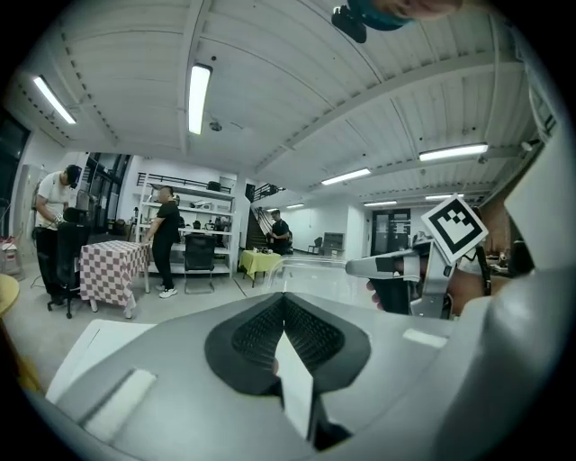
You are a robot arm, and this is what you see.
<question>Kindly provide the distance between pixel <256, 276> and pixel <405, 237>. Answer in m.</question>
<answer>5.97 metres.</answer>
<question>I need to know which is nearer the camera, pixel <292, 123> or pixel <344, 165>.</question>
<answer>Pixel <292, 123>.</answer>
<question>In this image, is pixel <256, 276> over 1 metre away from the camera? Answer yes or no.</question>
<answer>Yes.</answer>
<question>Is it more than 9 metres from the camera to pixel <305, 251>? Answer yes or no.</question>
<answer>No.</answer>
